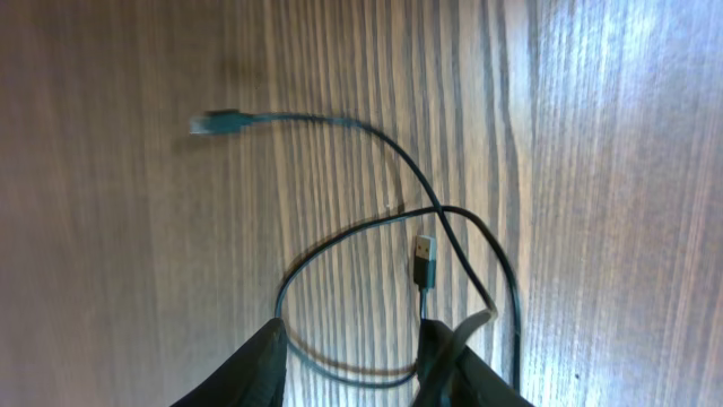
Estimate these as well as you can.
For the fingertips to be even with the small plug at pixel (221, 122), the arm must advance 13.4 cm.
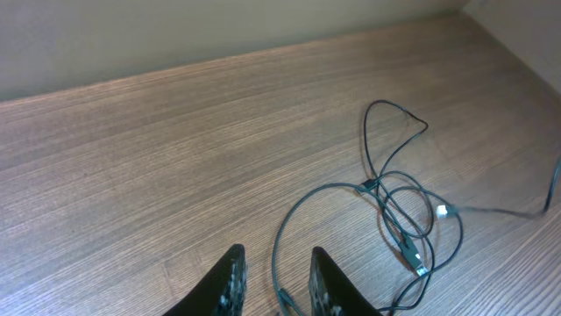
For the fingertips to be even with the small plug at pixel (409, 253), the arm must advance 22.2 cm.
